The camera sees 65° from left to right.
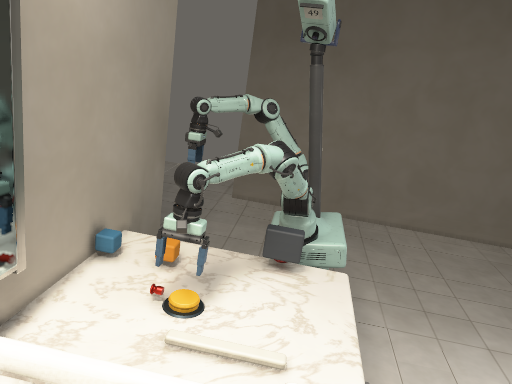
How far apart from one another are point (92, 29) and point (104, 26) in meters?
0.060

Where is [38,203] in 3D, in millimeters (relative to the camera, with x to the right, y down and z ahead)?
(-496, 26, 919)

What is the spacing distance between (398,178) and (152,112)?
3.302 m

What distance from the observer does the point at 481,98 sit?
3884 mm

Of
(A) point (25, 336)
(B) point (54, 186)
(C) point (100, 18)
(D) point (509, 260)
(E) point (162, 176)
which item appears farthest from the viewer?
(D) point (509, 260)

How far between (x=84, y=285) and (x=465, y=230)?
4151 millimetres

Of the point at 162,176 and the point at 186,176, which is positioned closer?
the point at 186,176

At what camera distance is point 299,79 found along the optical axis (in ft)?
13.396

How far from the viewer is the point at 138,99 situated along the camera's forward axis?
4.407 feet

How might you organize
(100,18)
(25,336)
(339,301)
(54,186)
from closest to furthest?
(25,336) → (54,186) → (100,18) → (339,301)

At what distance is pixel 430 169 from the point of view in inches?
162.55

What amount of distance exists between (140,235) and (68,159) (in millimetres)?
458

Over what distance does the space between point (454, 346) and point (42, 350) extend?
2408mm

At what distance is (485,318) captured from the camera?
9.060 ft

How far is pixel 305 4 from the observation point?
4.157ft

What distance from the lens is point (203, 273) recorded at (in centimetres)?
120.5

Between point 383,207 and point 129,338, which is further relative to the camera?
point 383,207

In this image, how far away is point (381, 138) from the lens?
4.119 meters

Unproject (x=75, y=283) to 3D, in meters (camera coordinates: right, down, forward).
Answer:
(-0.474, 0.241, 1.058)

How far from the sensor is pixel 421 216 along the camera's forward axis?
4.270 m

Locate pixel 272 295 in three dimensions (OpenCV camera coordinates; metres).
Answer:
(0.047, 0.293, 1.141)

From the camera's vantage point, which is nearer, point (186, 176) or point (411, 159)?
point (186, 176)

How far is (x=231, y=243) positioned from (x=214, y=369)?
251.7cm
